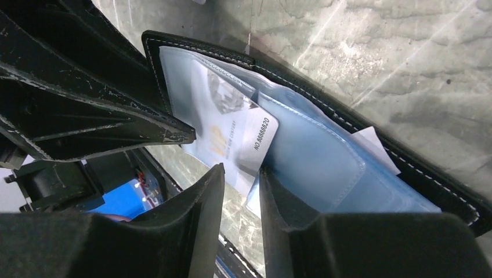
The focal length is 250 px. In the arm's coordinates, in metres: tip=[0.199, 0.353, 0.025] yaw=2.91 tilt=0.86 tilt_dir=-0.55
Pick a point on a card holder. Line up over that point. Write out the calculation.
Card holder: at (448, 194)
Where the gripper would land: (243, 168)
Gap right in the picture ≈ 0.088 m
Gap up in the picture ≈ 0.040 m (as if seen from straight overhead; perspective puts the point's pixel below the landing spot)
Picture right, in the arm's axes = (cos(yaw), sin(yaw)) = (cos(2.91), sin(2.91)) = (-0.973, 0.230)
Picture up, in the arm's axes = (-sin(yaw), cos(yaw)) = (-0.230, -0.973)
Move = gap right × picture right + gap up × picture up = 0.088 × (-0.973, 0.230) + 0.040 × (-0.230, -0.973) = (-0.095, -0.019) m
New position = tip + move = (0.199, 0.353) + (-0.095, -0.019) = (0.104, 0.334) m
Length of the move = √((-0.095)² + (-0.019)²) = 0.097 m
Already lined up (within 0.02 m)? 0.097 ≥ 0.02, so no
